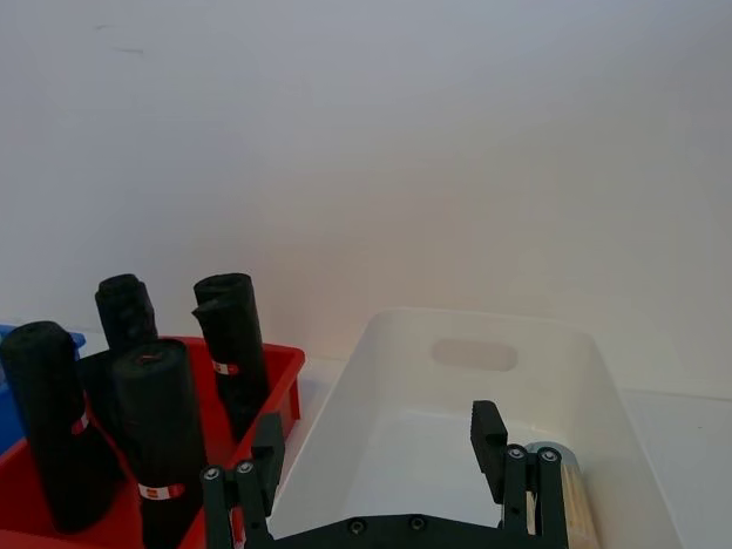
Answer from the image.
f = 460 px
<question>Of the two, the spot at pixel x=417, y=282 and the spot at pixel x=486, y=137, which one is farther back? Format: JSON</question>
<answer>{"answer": "spot at pixel x=417, y=282"}</answer>
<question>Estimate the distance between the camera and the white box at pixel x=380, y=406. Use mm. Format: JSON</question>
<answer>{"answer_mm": 452}</answer>
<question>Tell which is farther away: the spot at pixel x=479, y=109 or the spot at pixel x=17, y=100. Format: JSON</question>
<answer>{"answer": "spot at pixel x=17, y=100"}</answer>
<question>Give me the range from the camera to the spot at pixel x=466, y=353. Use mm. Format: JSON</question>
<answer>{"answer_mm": 440}</answer>
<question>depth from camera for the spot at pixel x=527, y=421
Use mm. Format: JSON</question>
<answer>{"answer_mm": 438}</answer>
